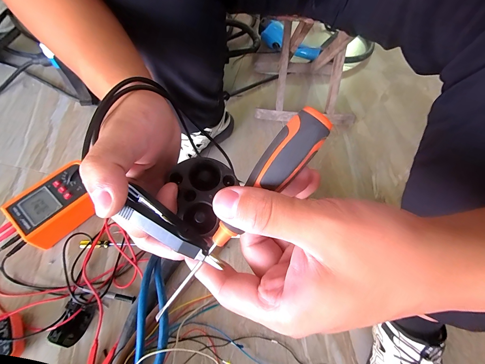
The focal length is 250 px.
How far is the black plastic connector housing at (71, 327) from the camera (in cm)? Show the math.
Edge pixels: (91, 303), (64, 347)
True size ≈ 8.5 cm
Size in pixels = √((91 − 64)² + (347 − 303)²) = 52 px
Depth = focal length × true size ÷ size in pixels = 250 × 8.5 ÷ 52 = 40.9 cm
